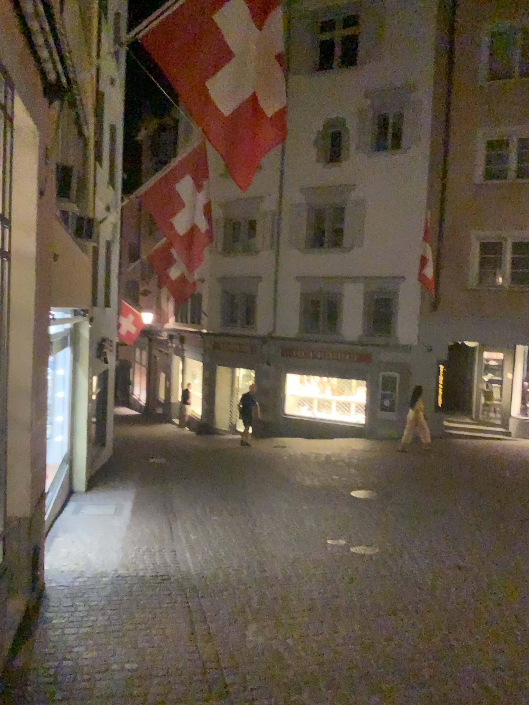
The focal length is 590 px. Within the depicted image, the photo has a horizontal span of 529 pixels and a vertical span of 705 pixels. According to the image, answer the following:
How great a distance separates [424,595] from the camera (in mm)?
4715

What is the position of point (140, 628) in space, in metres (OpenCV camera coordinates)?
(-0.85, 1.96, 4.09)

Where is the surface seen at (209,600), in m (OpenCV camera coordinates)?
(-0.42, 1.99, 4.59)

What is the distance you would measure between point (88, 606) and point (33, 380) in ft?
5.74

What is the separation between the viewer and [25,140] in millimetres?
3545

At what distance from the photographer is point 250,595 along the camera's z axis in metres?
4.70

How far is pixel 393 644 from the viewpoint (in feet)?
12.6

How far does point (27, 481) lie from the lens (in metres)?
4.16

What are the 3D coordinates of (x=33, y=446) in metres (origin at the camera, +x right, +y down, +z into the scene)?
(-1.71, 0.75, 4.37)

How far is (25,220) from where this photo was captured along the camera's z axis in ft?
13.1

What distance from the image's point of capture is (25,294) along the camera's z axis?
13.6ft

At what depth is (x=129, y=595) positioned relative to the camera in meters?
4.68

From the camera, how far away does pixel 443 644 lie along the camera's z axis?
3.84 m

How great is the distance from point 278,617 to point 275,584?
2.15 ft
